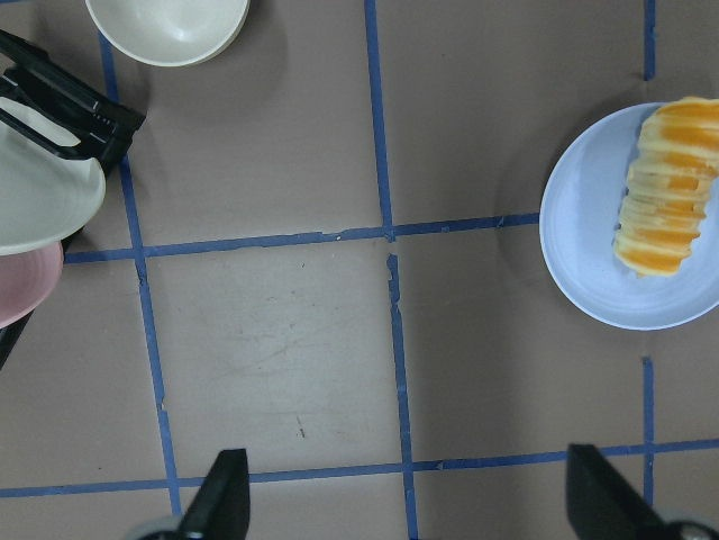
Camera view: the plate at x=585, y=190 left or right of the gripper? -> For the plate at x=585, y=190, it's right.
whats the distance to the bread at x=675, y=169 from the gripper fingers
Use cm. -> I'd put it at 38 centimetres.
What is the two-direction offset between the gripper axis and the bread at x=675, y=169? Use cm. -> Shift 24 centimetres to the right and 11 centimetres up.
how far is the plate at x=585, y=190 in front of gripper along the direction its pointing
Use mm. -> 330 millimetres along the approach axis.
